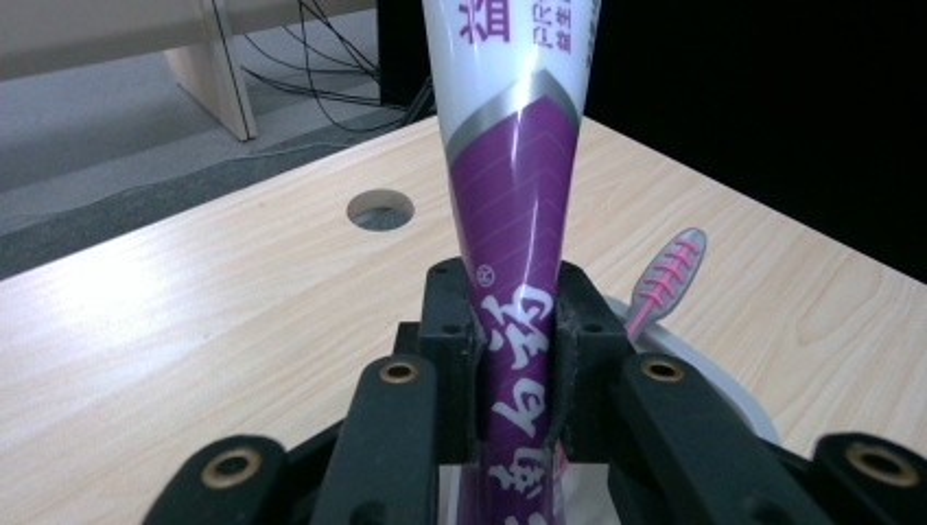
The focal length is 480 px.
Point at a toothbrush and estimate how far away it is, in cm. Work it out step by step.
Location: (665, 281)
Edges: (644, 272), (680, 296)
Apparent size = √((680 - 644)² + (296 - 272)²) = 43 px
Real size ≈ 1.2 cm
Depth = focal length · real size / apparent size = 480 · 1.2 / 43 = 13.4 cm
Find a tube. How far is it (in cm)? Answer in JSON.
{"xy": [510, 49], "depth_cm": 8.0}
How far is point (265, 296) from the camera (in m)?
0.29
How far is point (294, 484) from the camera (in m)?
0.06
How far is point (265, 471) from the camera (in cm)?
5.6
